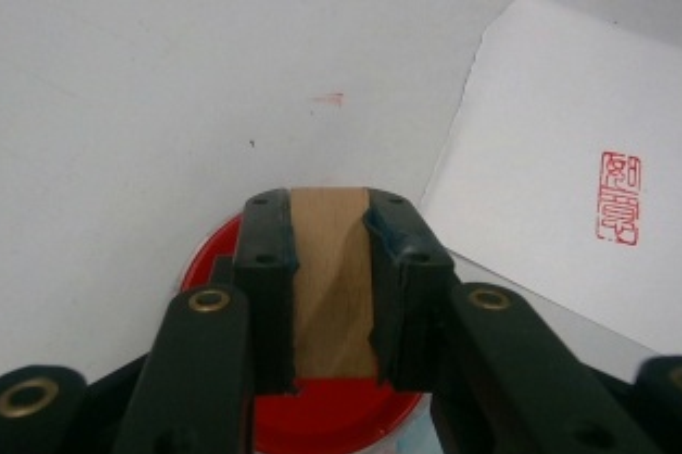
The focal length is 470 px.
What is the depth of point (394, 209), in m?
0.10
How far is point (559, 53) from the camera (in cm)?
17.2
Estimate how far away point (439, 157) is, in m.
0.16
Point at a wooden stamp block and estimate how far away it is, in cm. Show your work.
Position in the image: (333, 283)
Endpoints: (327, 188), (336, 377)
Size in the image = √((336 - 327)² + (377 - 188)²) = 189 px
True size ≈ 4.0 cm
Depth = focal length · true size / size in the image = 470 · 4.0 / 189 = 9.9 cm
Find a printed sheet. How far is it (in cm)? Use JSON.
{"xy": [600, 185], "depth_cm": 15.7}
